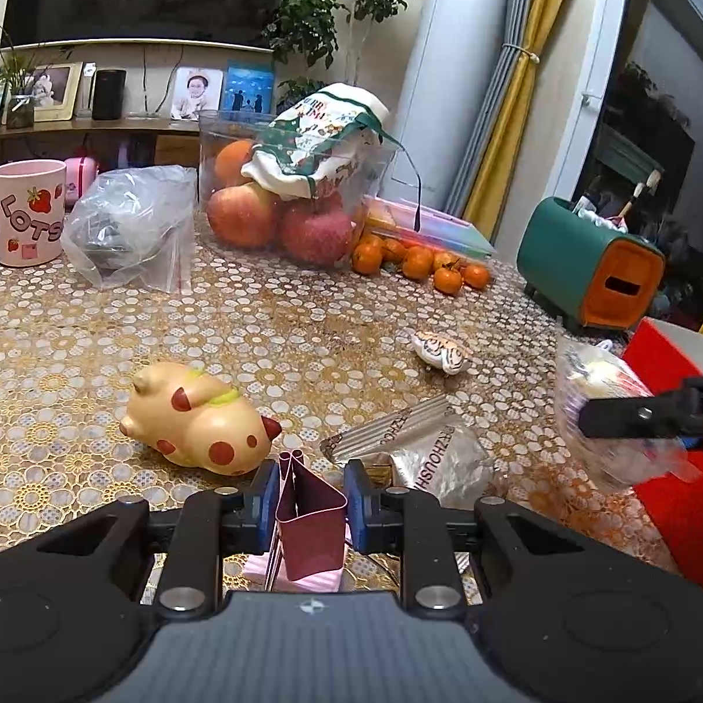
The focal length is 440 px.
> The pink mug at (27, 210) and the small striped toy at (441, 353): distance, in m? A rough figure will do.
0.39 m
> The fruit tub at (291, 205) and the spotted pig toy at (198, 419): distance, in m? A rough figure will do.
0.31 m
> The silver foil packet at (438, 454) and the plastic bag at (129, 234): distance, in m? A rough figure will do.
0.30 m
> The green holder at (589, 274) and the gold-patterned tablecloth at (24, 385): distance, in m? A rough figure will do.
0.57 m
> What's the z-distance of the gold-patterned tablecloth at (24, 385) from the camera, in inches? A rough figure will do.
9 in
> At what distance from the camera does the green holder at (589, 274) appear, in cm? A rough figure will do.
44 cm
